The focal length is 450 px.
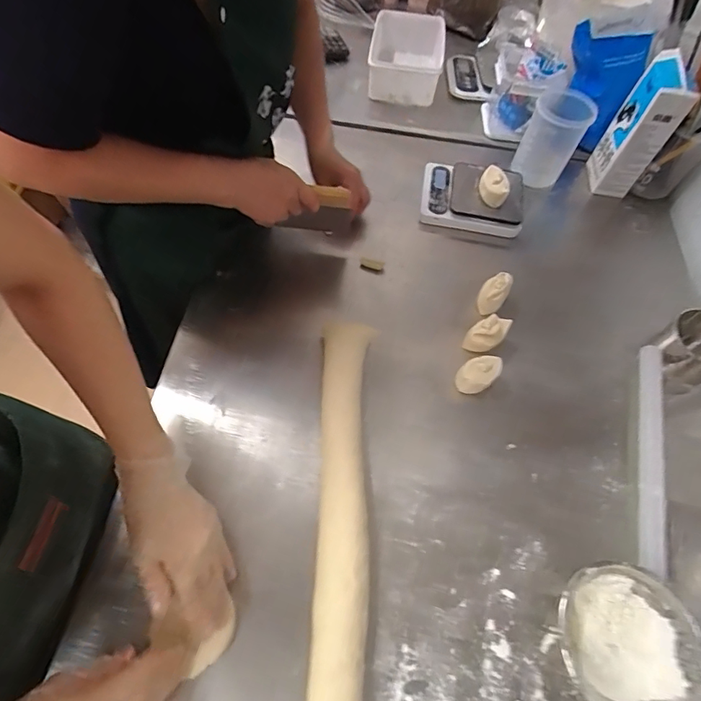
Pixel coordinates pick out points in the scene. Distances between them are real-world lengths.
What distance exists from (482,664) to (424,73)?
3.150 feet

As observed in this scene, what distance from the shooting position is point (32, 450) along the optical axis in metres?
0.428

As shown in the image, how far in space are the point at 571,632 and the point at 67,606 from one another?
54.8cm

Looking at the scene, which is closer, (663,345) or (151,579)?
(151,579)

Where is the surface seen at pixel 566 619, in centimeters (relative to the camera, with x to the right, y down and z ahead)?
(23.8, 29.7, 49.1)

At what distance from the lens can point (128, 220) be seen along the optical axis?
584 millimetres

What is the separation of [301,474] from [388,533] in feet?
0.411

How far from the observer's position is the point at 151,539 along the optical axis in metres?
0.406

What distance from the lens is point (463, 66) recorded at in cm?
97.2

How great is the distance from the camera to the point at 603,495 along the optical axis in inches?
22.31

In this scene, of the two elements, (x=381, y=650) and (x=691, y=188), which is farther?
(x=691, y=188)

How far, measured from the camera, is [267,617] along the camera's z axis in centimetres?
48.8

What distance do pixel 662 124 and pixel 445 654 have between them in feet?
2.665

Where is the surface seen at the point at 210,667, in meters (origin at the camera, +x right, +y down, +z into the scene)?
(-0.144, 0.325, 0.456)

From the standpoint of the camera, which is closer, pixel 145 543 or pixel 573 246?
pixel 145 543

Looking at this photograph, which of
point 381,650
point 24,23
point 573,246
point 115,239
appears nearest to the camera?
point 24,23

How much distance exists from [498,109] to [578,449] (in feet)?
2.192

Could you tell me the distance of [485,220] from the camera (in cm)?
74.7

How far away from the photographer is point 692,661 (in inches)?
17.79

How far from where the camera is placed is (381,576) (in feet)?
1.659

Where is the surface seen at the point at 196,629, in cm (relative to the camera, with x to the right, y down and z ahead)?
(-15.4, 27.9, 44.4)

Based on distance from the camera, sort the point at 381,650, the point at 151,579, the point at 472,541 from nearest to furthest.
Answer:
the point at 151,579, the point at 381,650, the point at 472,541

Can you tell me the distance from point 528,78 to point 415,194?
0.299 metres
